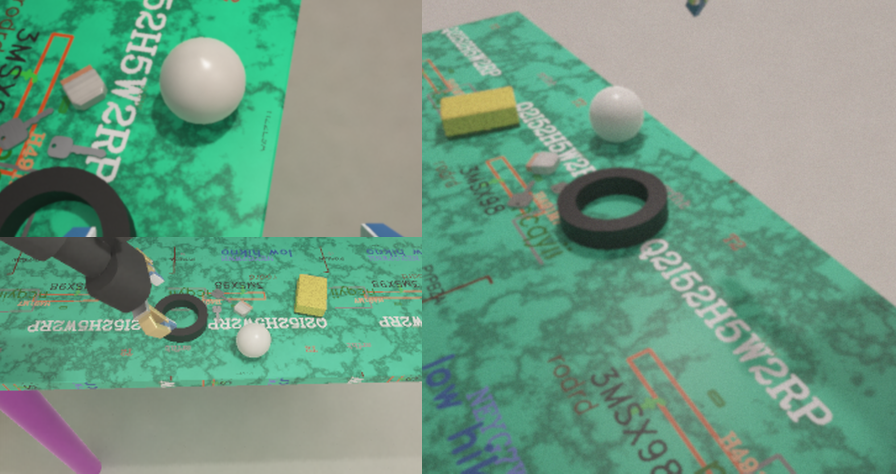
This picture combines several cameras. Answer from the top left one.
viewer distance to the plug near (x=84, y=88) (mm): 375
the key near (x=69, y=148) depth from viewpoint (mm): 360
nearer item, the spot at (x=63, y=221) vs the spot at (x=372, y=0): spot at (x=63, y=221)
distance between the spot at (x=63, y=221) and the key near (x=69, y=148) (mm): 59
